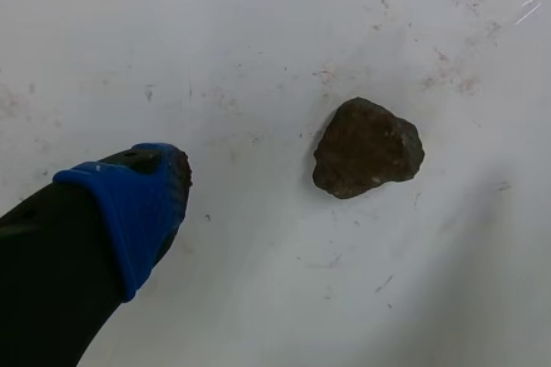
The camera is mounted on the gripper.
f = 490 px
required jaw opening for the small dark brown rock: 2.6 cm
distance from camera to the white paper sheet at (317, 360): 15.9 cm
